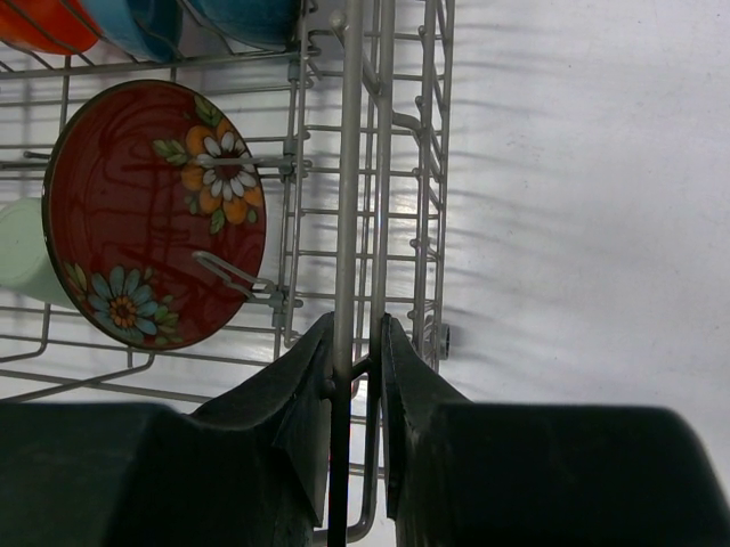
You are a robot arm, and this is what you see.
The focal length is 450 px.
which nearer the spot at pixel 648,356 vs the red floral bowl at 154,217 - the red floral bowl at 154,217
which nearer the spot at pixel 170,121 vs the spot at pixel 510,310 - the spot at pixel 170,121
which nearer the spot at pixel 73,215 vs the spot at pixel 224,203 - the spot at pixel 73,215
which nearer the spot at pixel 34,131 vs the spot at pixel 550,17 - the spot at pixel 550,17
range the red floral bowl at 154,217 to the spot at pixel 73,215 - 42 mm
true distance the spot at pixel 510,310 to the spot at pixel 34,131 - 465 mm
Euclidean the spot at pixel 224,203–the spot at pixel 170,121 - 58 mm
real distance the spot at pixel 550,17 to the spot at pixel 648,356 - 254 mm
